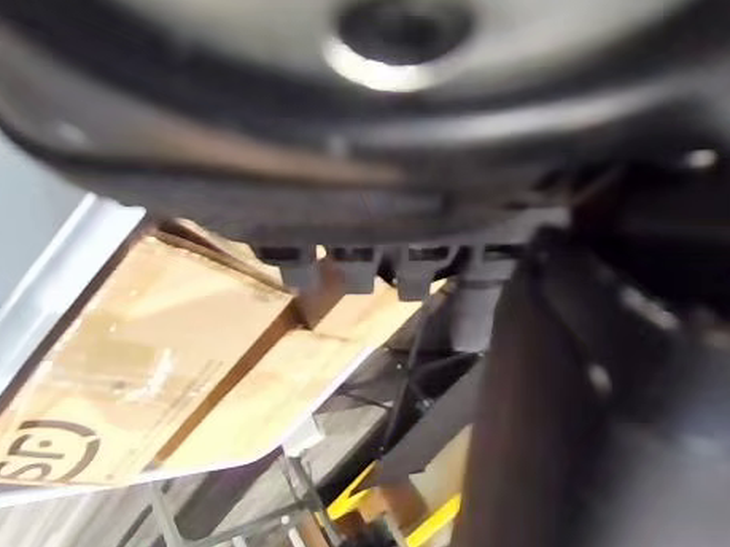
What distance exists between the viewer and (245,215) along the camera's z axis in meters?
0.068

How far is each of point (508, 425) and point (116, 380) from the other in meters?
0.423

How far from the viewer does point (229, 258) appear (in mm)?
381

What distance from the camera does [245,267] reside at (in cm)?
39.5

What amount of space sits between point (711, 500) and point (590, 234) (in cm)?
2.7

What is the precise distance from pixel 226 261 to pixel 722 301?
0.367m

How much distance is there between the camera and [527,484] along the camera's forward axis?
0.171 feet

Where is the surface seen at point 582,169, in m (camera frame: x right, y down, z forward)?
(0.023, -0.011, 0.051)

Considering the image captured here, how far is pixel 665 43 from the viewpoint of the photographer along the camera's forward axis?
4.4cm

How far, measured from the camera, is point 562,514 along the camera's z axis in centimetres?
4.7

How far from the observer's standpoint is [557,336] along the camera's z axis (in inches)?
1.91

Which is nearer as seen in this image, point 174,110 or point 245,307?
point 174,110

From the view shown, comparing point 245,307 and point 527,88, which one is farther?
point 245,307

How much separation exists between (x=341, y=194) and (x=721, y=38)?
0.129 feet

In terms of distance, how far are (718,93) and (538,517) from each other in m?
0.047

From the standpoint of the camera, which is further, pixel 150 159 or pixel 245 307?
pixel 245 307

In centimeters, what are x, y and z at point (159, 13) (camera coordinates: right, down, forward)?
(-1.9, -2.4, 4.8)

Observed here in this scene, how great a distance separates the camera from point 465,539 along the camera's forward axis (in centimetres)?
6.6

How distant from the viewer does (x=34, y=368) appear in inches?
14.06

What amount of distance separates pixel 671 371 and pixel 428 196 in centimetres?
3.1

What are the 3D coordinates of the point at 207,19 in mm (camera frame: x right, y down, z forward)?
(-15, -24, 48)
